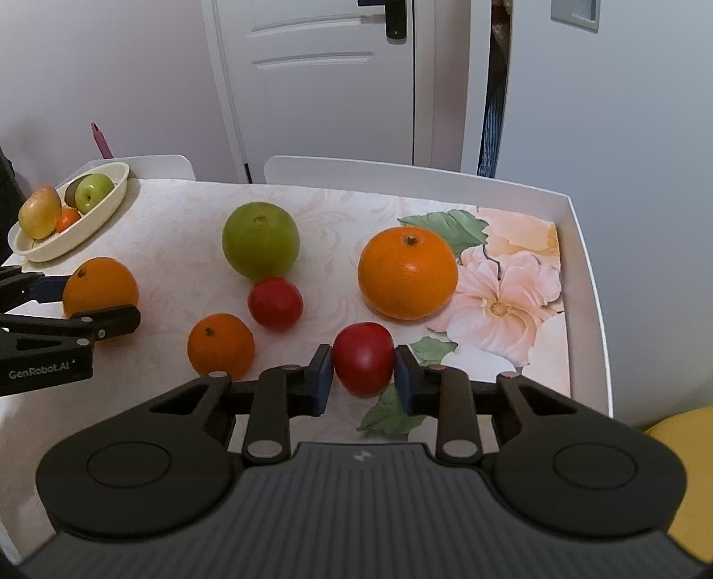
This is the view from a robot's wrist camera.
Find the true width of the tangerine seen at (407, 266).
56 mm
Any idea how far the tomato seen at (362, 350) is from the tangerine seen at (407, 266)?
60 mm
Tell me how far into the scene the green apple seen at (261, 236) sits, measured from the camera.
195 mm
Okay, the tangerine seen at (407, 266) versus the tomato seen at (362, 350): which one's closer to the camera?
the tomato
